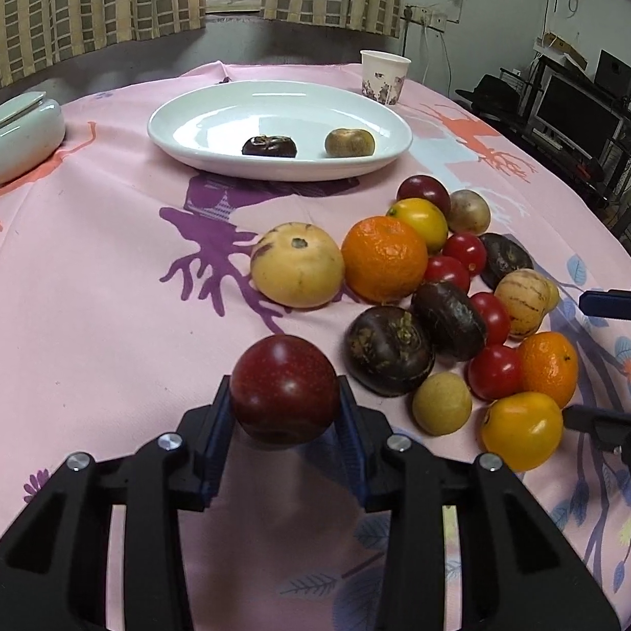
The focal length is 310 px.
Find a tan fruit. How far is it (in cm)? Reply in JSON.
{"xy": [298, 267], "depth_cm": 14.0}
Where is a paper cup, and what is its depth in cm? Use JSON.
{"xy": [383, 69], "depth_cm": 31.7}
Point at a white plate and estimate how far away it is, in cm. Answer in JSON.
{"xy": [205, 127], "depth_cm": 28.6}
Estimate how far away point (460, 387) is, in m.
0.113
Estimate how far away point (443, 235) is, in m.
0.173
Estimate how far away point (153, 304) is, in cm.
15.7
